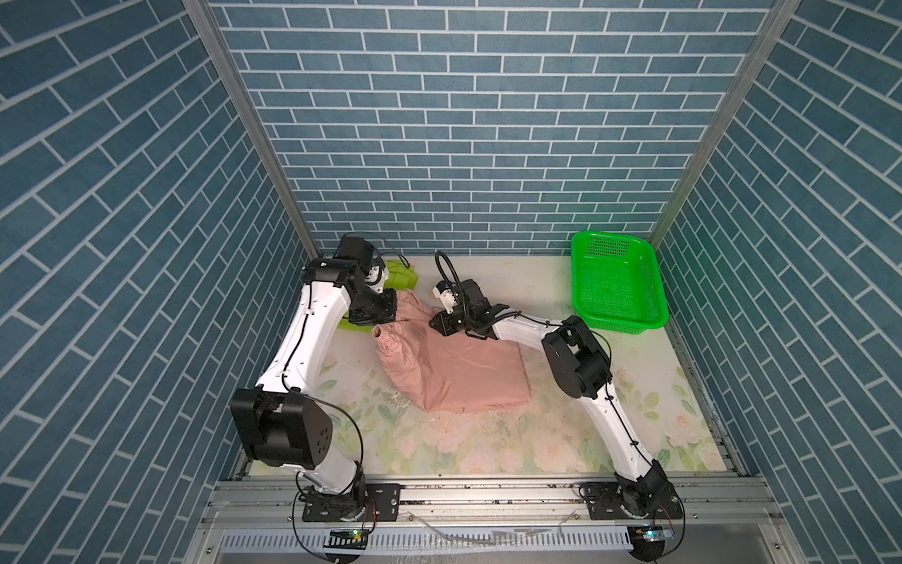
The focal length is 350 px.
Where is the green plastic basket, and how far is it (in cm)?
(618, 280), 118.2 cm
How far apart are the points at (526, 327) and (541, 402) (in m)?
0.297
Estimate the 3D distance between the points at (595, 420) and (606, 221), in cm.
74.2
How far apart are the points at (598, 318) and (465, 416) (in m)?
0.452
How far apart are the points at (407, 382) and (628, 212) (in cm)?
88.3
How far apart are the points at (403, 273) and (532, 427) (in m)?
0.618
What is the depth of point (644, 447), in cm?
66.3
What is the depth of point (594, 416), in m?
0.656
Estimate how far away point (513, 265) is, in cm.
123.1
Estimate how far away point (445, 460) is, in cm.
81.2
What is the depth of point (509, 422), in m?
0.870
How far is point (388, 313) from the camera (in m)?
0.716
